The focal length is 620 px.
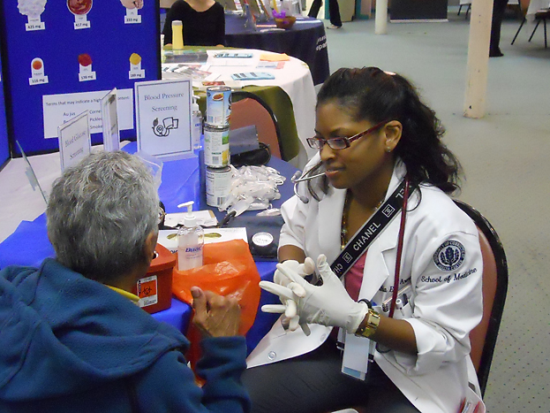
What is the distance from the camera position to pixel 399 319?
1.38 meters

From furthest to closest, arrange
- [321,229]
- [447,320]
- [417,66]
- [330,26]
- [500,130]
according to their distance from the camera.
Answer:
[330,26]
[417,66]
[500,130]
[321,229]
[447,320]

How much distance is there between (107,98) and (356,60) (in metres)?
6.88

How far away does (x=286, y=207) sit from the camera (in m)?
1.74

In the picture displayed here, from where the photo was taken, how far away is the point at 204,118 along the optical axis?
2980 millimetres

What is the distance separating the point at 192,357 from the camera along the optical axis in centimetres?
150

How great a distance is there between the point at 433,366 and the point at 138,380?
2.43 feet

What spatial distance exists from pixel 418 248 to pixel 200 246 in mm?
534

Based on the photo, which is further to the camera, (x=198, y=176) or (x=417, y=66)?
(x=417, y=66)

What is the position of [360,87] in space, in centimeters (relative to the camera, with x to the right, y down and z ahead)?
(20, -28, 146)

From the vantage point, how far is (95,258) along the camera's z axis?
0.93m

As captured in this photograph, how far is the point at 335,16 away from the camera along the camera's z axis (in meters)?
11.5

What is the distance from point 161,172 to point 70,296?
127cm

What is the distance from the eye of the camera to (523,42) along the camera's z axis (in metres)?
9.80

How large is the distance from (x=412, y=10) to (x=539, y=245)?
410 inches

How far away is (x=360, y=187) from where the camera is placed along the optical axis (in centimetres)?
158

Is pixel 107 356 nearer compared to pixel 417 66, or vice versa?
pixel 107 356

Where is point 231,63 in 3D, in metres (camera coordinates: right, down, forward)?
(-0.29, -0.95, 4.07)

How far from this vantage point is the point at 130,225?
940 mm

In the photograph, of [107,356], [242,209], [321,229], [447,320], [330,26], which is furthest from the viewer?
[330,26]

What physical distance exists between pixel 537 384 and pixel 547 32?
9844 mm

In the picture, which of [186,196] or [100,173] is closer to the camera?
[100,173]

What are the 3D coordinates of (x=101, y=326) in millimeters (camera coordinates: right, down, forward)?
(-246, 170, 872)
